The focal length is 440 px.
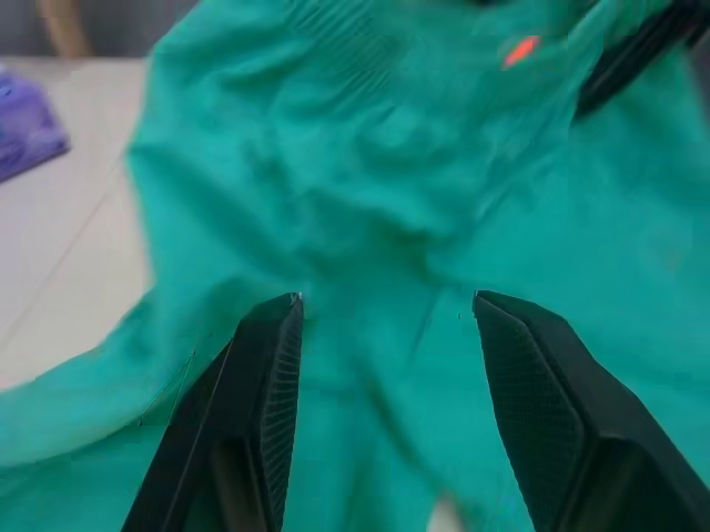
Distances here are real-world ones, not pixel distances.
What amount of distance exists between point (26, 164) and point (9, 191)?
1.15 inches

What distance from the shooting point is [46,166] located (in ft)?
1.253

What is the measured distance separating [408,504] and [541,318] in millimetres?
139

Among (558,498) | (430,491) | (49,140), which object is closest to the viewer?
(558,498)

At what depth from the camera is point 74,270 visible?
289 millimetres

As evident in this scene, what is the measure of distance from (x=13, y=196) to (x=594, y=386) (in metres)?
0.431

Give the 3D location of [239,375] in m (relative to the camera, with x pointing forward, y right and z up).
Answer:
(0.069, -0.019, -0.017)

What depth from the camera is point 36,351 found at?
240mm

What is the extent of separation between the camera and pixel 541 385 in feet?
0.228

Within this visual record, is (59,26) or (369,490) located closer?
(369,490)

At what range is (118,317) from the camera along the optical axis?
25.3cm

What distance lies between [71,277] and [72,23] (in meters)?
0.471

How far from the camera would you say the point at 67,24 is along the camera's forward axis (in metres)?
0.562

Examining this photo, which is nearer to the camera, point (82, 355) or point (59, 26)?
point (82, 355)

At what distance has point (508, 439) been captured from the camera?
82mm

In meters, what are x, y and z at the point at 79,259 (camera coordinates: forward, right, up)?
(0.297, -0.190, 0.005)

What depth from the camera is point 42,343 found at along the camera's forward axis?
245mm

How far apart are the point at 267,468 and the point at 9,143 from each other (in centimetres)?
42.1

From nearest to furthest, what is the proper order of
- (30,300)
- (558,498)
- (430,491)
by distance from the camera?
(558,498) → (430,491) → (30,300)

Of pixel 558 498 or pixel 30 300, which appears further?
pixel 30 300

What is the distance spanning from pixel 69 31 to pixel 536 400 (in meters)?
0.723

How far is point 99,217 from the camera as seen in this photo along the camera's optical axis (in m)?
0.331

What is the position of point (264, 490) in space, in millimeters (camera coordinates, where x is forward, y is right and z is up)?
(65, -14, -34)
